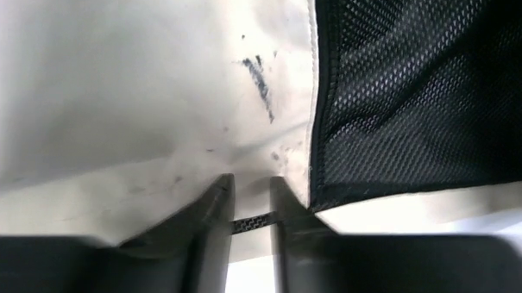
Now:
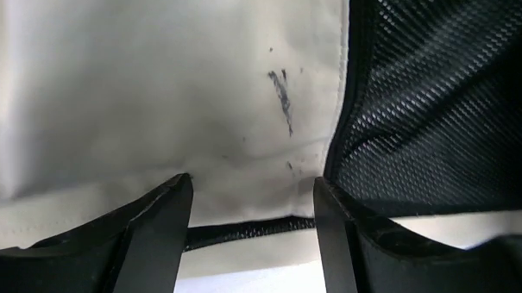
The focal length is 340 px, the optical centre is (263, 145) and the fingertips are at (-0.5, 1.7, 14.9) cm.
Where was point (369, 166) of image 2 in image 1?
[350, 149]
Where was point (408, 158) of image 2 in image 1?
[387, 139]
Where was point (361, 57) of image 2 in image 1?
[331, 34]
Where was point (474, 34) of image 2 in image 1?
[440, 12]
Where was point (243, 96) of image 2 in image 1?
[221, 86]
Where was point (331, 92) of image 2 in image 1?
[306, 73]
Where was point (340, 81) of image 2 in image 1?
[313, 60]
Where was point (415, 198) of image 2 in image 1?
[396, 177]
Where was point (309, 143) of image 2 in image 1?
[292, 129]
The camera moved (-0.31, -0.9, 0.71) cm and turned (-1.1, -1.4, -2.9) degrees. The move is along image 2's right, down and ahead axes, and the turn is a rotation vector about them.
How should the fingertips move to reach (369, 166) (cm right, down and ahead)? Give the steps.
Match in image 1: (350, 149)
Lens distortion: small
Corrected for the turn = (350, 149) rotated by (1.1, 1.4, 2.9) degrees = (359, 147)
Parallax in y = 147 - 166 = -19 px
Pixels from centre = 147 - 145 = 2 px
Depth = (focal length * move down - pixels from centre * move ahead) / parallax = (340 * (-0.9) - 2 * 0.71) / (-19) = (-306 - 1.42) / (-19) = -307.42 / (-19) = 16.2 cm
Right of the camera = (x - centre x) * depth / focal length = (369 - 263) * 16.2 / 340 = 5.1 cm
Down from the camera = (y - centre y) * depth / focal length = (166 - 145) * 16.2 / 340 = 1.0 cm
From the fingertips = (right, down, depth) - fingertips = (5.1, 1.0, 16.2) - (-0.5, 1.7, 14.9) = (5.6, -0.7, 1.3) cm
Between the fingers? no
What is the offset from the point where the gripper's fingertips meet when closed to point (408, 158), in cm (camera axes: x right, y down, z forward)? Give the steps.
Match in image 1: (387, 139)
Lens distortion: small
Corrected for the turn = (387, 139) rotated by (1.1, 1.4, 2.9) degrees = (397, 139)
Parallax in y = 139 - 158 = -19 px
Pixels from centre = 139 - 145 = -6 px
Depth = (focal length * move down - pixels from centre * move ahead) / parallax = (340 * (-0.9) - (-6) * 0.71) / (-19) = (-306 - (-4.26)) / (-19) = -301.74 / (-19) = 15.9 cm
Right of the camera = (x - centre x) * depth / focal length = (408 - 263) * 15.9 / 340 = 6.8 cm
Down from the camera = (y - centre y) * depth / focal length = (158 - 145) * 15.9 / 340 = 0.6 cm
From the fingertips = (right, down, depth) - fingertips = (6.8, 0.6, 15.9) - (-0.5, 1.7, 14.9) = (7.3, -1.1, 1.0) cm
Between the fingers? no
